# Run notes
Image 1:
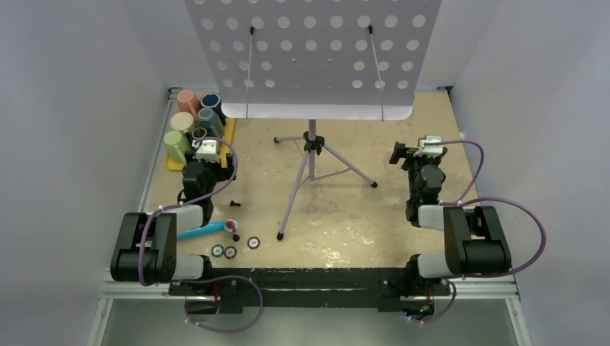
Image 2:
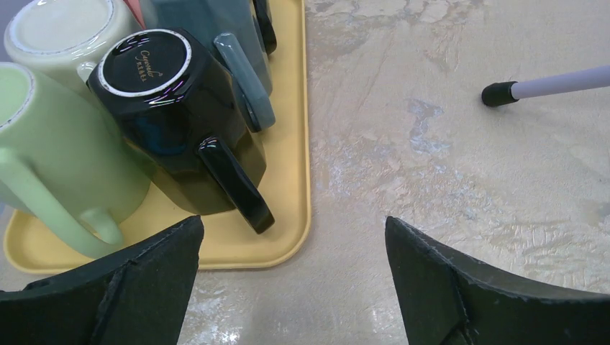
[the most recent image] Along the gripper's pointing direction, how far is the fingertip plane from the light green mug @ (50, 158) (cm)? 3.9
